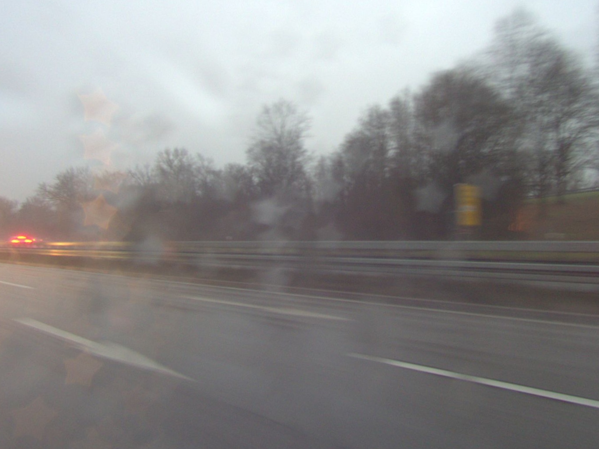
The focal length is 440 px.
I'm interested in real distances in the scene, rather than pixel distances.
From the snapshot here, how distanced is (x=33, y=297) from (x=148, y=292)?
8.98 feet

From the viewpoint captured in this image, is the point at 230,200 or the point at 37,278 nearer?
the point at 37,278

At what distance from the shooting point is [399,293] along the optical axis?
9346 millimetres

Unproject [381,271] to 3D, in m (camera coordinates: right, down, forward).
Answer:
(1.97, 1.10, 10.44)

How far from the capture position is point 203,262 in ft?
49.4

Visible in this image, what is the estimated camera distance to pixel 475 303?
8557mm

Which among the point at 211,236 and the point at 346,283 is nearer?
the point at 346,283

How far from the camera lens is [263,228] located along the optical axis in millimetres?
46938

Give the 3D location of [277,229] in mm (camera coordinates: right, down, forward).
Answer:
(-2379, 552, 47183)

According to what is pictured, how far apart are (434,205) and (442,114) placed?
4059cm

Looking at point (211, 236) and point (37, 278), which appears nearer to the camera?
point (37, 278)

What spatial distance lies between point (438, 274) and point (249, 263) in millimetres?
6097

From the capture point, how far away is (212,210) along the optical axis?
54509mm

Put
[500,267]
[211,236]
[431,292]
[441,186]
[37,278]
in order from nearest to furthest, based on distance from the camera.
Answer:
[500,267] < [431,292] < [37,278] < [441,186] < [211,236]

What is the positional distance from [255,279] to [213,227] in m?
43.1

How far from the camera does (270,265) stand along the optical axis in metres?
12.9

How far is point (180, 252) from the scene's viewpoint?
17010 mm

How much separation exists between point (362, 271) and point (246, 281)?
3.83 metres

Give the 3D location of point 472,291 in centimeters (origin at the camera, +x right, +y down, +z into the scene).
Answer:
(358, 135, 907)

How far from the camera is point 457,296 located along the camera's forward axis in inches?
354

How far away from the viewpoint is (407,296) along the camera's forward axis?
9.26 m

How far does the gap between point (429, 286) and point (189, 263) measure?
8.80 meters

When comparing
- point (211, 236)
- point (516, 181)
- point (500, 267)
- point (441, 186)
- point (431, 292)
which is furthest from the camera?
point (211, 236)
